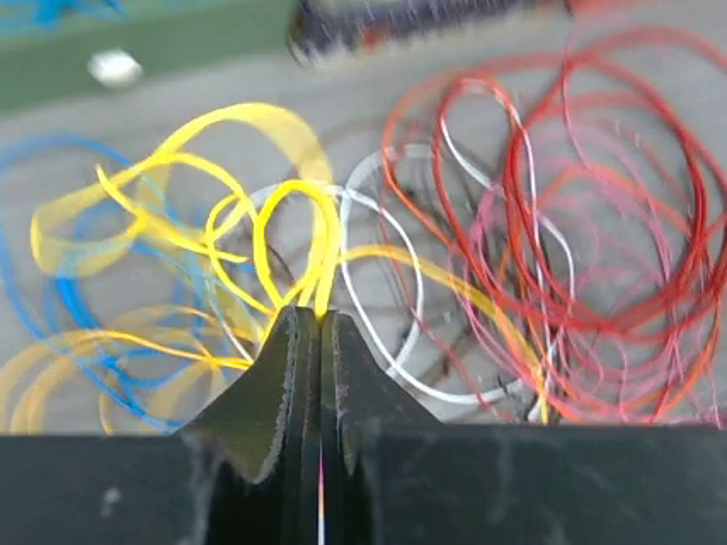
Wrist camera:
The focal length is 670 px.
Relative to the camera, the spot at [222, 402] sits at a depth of 92 millimetres.
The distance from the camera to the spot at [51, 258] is 322 millimetres.
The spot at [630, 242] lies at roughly 398 millimetres from the camera.
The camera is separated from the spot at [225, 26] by 315 millimetres.
